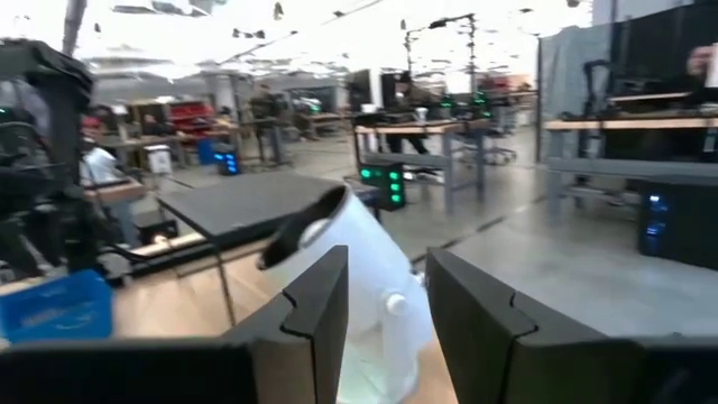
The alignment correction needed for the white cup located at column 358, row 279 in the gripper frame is 1.0 centimeters left and 10.6 centimeters down.
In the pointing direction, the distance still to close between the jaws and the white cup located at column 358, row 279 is 15.4 centimeters.
